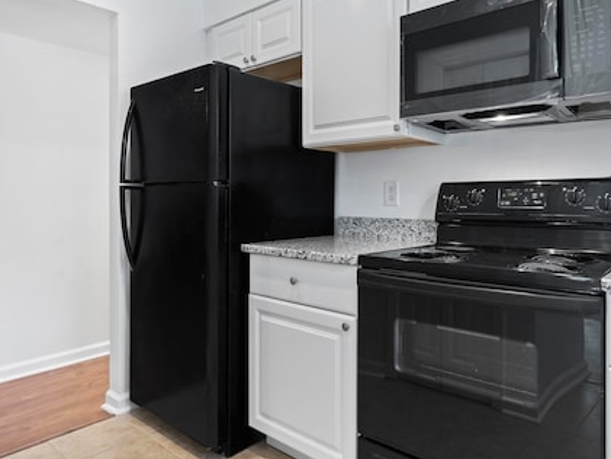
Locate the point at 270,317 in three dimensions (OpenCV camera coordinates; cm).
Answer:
(-13, 36, 199)

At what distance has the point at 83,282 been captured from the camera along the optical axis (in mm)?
3607

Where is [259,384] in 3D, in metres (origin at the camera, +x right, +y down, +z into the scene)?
(-0.18, 0.64, 2.05)

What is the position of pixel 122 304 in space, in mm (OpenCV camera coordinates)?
(-926, 378, 2595)

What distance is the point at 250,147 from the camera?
207 cm

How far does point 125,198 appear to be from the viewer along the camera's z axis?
2.46 meters

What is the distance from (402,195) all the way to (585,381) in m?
1.21

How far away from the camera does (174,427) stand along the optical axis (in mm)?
2281

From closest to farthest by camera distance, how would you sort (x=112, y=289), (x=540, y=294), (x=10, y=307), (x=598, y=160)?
(x=540, y=294), (x=598, y=160), (x=112, y=289), (x=10, y=307)

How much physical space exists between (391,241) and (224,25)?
1.60m

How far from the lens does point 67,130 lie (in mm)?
3493

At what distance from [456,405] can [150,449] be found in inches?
58.8

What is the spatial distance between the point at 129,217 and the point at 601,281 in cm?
213

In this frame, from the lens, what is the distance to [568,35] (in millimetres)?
1285

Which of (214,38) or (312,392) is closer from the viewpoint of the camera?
(312,392)

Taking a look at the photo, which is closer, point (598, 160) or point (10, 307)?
point (598, 160)

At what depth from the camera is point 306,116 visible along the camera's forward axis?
2145 mm

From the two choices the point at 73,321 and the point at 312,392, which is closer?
the point at 312,392

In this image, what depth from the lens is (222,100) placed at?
1.98m

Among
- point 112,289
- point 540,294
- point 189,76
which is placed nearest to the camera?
point 540,294

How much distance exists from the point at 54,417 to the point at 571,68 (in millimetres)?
2835

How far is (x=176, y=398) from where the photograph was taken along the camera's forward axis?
2238 mm

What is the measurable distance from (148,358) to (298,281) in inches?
39.3
